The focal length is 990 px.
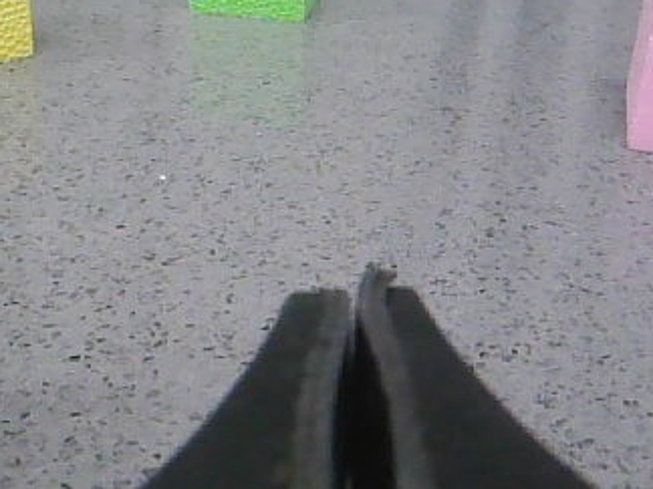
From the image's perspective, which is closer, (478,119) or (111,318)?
(111,318)

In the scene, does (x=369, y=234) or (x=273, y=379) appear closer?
(x=273, y=379)

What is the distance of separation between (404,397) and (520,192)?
0.846 feet

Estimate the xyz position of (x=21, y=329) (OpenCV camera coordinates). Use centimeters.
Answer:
(-7.9, 2.1, 26.2)

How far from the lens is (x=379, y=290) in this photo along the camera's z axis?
0.386 feet

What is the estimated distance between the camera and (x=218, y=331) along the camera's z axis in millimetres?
265

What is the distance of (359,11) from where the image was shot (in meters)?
0.52

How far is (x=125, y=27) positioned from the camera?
1.562 feet

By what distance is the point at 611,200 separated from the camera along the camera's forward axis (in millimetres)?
338

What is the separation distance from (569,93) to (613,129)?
0.04 metres

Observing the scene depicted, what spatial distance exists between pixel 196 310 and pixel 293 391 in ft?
0.59

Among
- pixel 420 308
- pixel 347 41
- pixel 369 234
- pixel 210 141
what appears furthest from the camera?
pixel 347 41

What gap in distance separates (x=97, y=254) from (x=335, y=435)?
0.21 metres

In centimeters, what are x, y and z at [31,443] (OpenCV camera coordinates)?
(-6.5, 4.3, 22.7)

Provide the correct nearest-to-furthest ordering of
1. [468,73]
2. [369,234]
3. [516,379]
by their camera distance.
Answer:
[516,379] → [369,234] → [468,73]

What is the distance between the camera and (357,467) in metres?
0.11

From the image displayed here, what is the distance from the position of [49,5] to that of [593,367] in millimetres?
358

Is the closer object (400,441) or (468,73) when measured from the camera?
(400,441)

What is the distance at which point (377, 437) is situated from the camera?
96 mm

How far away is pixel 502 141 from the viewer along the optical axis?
1.239 feet

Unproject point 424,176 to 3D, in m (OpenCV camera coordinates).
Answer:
(0.035, -0.024, 0.349)

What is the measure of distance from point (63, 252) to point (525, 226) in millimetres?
144

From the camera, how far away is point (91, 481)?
21.8 centimetres
